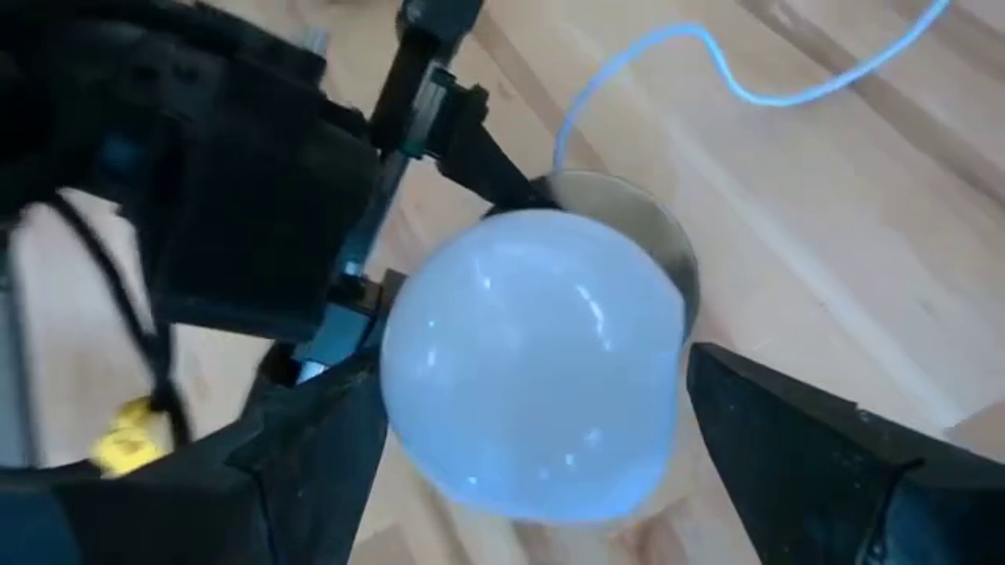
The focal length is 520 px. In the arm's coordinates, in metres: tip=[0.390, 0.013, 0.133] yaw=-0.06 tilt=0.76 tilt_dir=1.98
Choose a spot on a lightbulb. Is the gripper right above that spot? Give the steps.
Lightbulb: pixel (533, 361)
Going straight down, the gripper lands at: (550, 371)
Offset right in the picture ~ 0.003 m
Offset up in the picture ~ -0.002 m
Picture right, in the arm's axes = (cos(yaw), sin(yaw)) = (cos(-0.06), sin(-0.06)) = (0.998, -0.060)
Picture up, in the arm's axes = (-sin(yaw), cos(yaw)) = (0.060, 0.998)
Move = offset right * picture right + offset up * picture up = 0.003 * (0.998, -0.060) + (-0.002) * (0.060, 0.998) = (0.003, -0.002) m
Target = tip + move = (0.390, 0.013) + (0.003, -0.002) = (0.393, 0.011) m
Distance to move = sqrt(0.003**2 + (-0.002)**2) = 0.004 m
Lined up (within 0.02 m)? 0.004 < 0.02, so yes
